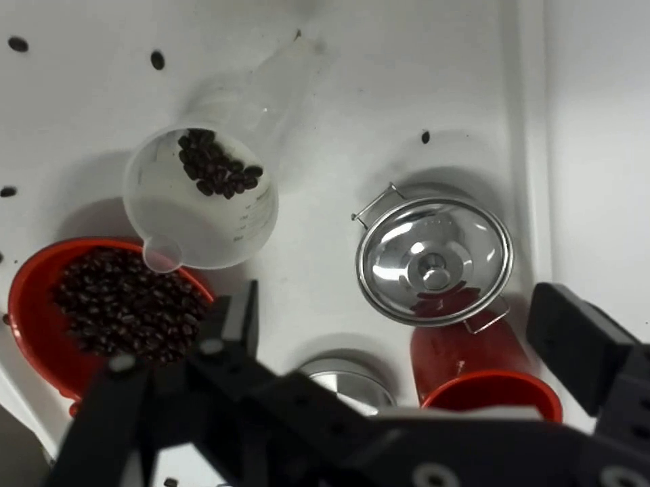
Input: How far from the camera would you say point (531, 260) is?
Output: Approximately 14.4 inches.
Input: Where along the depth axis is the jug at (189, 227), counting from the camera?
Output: Close to 12.8 inches.
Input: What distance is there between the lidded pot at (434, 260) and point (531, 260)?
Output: I'd say 3.5 inches.
